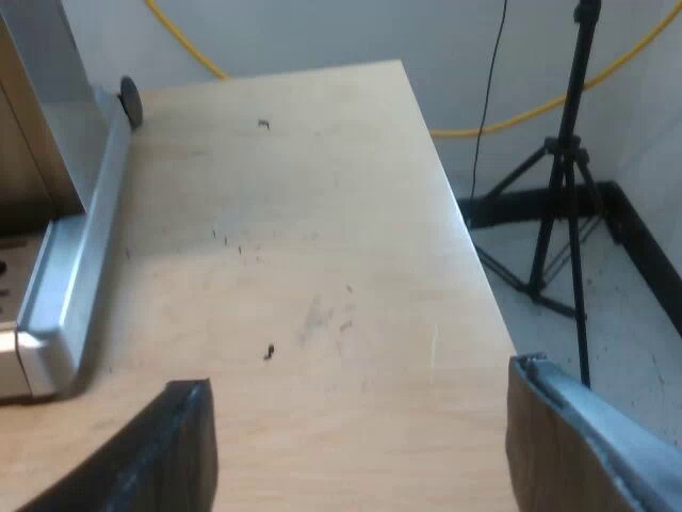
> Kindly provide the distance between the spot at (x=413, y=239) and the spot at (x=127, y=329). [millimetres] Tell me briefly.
227 mm or so.
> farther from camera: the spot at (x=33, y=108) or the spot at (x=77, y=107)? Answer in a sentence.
That would be the spot at (x=77, y=107).
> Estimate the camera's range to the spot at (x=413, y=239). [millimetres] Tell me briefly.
Roughly 521 mm.
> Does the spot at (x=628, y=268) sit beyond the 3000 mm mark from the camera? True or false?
False.
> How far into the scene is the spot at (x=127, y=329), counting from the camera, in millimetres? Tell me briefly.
Roughly 466 mm from the viewpoint.
